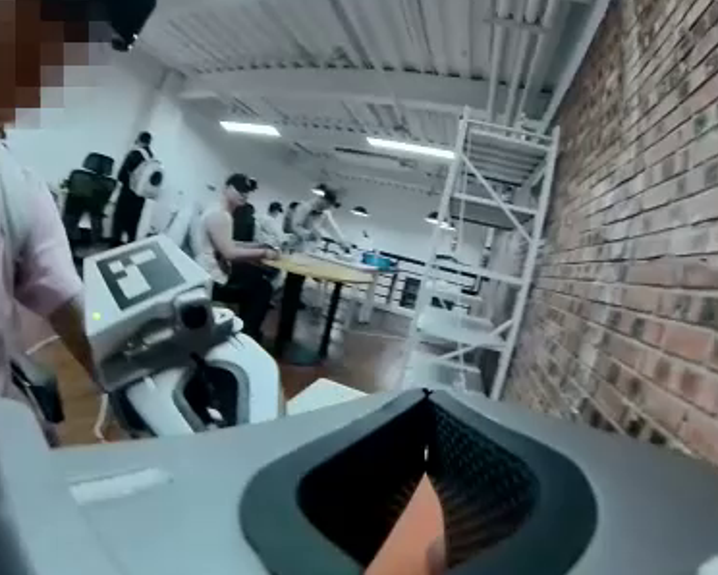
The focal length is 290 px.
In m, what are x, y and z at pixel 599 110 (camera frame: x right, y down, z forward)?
(0.925, -0.706, 0.769)

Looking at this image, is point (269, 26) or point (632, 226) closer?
point (632, 226)

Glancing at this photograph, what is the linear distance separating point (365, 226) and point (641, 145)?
4.015 metres

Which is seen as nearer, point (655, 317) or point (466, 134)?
point (655, 317)

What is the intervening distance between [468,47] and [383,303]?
315.3cm

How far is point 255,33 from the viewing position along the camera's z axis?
9.063 ft

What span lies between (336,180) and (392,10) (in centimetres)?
274.3

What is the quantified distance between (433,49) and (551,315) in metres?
2.842

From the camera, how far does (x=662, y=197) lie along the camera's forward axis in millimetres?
378

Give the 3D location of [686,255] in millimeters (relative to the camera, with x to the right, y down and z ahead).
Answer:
(555, -39, 301)

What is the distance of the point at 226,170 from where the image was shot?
493.0 cm

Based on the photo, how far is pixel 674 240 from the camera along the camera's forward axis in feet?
1.102

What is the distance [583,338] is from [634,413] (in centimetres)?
33.6

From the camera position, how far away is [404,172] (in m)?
4.092

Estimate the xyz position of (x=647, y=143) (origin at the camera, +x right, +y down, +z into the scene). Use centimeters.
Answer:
(69.7, -35.2, 43.7)

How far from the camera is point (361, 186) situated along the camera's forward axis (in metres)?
4.391

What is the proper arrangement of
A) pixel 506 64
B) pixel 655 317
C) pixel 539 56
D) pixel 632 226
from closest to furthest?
pixel 655 317, pixel 632 226, pixel 539 56, pixel 506 64

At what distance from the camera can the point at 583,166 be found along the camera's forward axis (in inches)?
35.37

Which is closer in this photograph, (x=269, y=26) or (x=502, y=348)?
(x=502, y=348)

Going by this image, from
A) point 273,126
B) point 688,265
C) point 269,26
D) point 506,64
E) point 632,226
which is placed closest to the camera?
point 688,265

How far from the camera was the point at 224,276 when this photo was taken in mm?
1865

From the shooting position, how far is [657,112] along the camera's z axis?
38.7 cm

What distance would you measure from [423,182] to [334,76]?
74.96 inches
